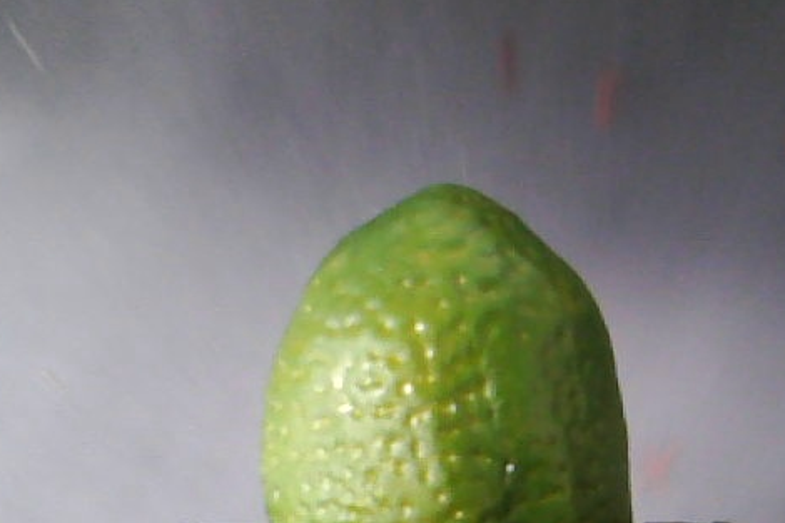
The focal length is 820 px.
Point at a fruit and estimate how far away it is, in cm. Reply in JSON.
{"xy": [446, 482], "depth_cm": 10.0}
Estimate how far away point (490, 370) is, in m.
0.102
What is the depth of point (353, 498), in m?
0.104
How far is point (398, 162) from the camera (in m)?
0.398
